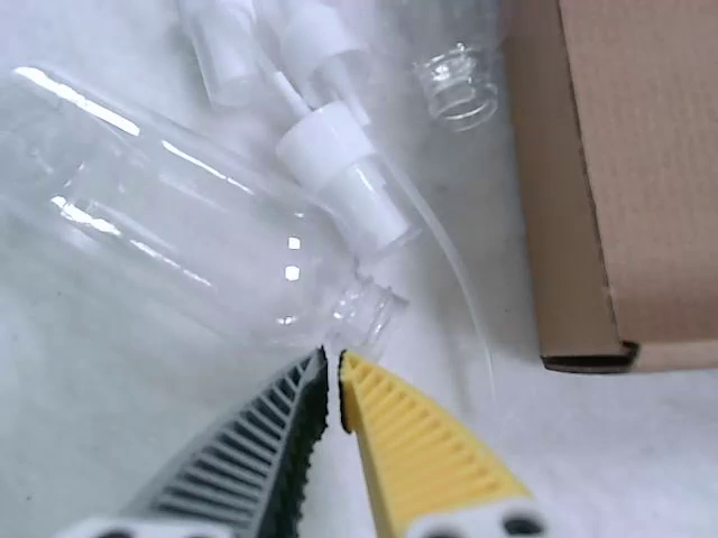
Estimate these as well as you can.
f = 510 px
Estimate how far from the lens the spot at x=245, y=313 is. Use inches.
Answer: ~5.9 in
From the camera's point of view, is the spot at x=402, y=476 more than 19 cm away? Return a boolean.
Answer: false
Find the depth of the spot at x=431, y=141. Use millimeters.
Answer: ~163 mm
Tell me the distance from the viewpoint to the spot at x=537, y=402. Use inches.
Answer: ~5.9 in
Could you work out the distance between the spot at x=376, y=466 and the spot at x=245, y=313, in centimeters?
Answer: ~7.3 cm
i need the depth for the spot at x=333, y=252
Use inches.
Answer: ~6.1 in
